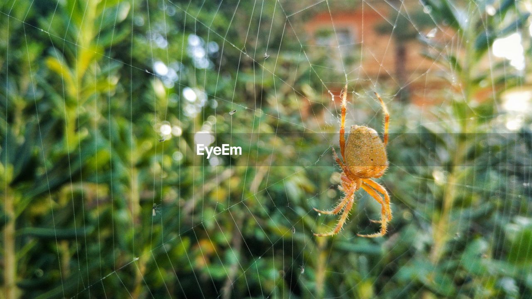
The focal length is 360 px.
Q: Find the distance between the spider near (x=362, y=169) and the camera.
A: The depth is 0.081 metres.
